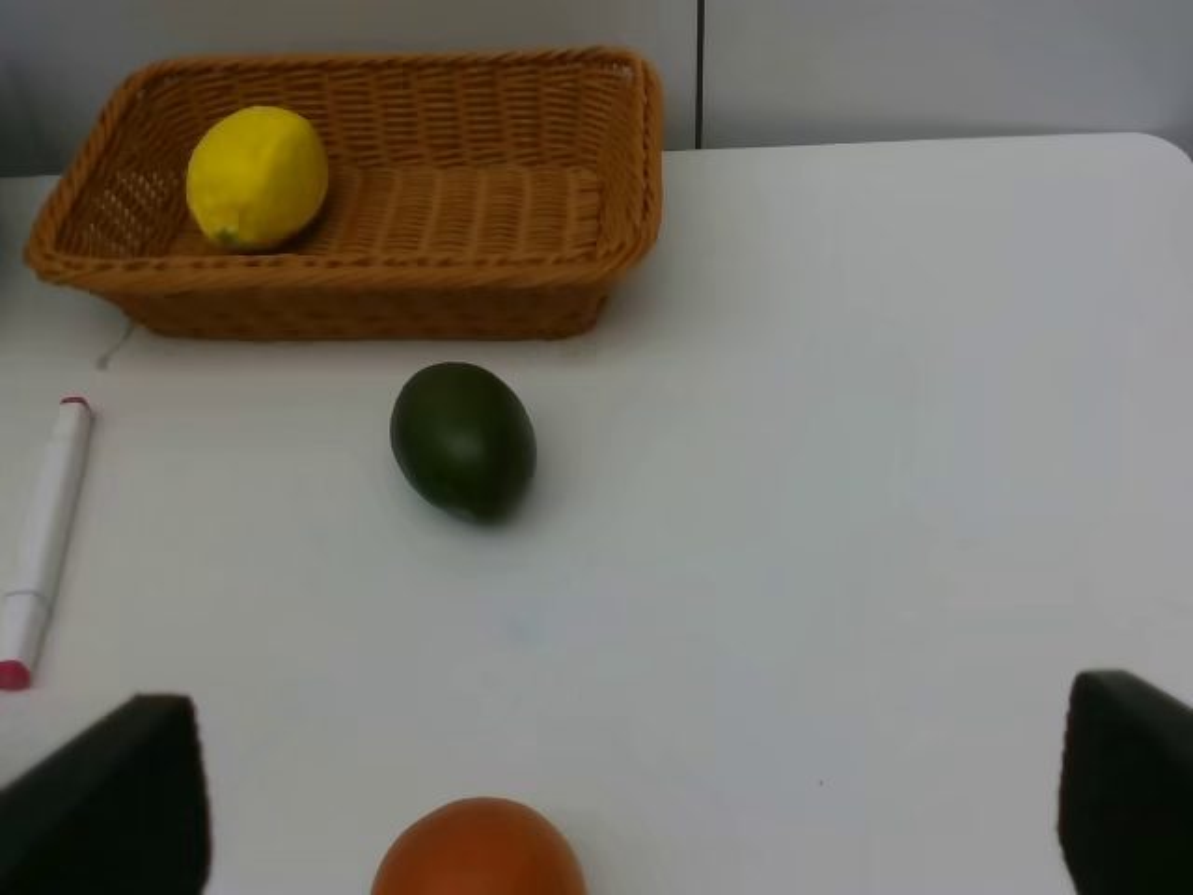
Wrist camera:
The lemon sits 59.6 cm from the camera.
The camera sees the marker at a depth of 49.2 cm.
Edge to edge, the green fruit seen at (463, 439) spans 6.7 cm.
